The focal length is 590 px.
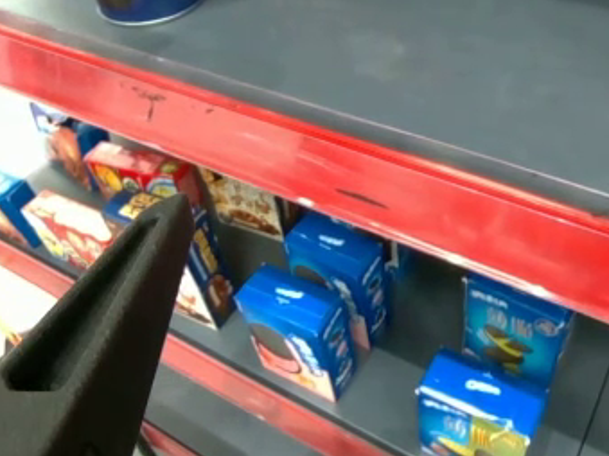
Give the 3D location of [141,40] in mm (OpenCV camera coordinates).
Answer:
(-94, -110, 357)

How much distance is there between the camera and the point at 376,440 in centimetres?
59.9

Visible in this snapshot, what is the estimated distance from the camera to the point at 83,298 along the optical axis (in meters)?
0.096

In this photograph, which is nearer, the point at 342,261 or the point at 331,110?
the point at 331,110

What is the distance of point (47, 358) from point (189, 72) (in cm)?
26.3

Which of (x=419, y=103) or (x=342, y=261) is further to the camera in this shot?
(x=342, y=261)

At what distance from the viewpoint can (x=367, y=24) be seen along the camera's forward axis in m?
0.333

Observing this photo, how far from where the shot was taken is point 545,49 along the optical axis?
0.289 m

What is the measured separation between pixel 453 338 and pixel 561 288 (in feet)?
1.409

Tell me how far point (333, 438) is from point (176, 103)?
438 mm

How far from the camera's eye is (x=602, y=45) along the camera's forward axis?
284 millimetres

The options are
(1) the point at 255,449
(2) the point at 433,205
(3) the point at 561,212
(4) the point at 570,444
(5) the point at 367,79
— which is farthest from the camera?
(1) the point at 255,449

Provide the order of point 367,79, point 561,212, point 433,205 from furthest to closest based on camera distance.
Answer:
point 367,79 > point 433,205 > point 561,212

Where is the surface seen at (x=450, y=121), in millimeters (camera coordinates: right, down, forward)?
(67, -49, 263)

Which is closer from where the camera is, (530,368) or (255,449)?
(530,368)

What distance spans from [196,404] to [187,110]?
0.625 meters

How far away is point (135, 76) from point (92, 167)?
483mm

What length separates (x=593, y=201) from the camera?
8.60 inches

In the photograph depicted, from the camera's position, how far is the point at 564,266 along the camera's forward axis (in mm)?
231

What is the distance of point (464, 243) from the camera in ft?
0.841

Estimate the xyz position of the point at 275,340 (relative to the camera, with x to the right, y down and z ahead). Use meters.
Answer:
(-0.027, 0.112, 0.592)

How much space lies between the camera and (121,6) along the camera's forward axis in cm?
36.2
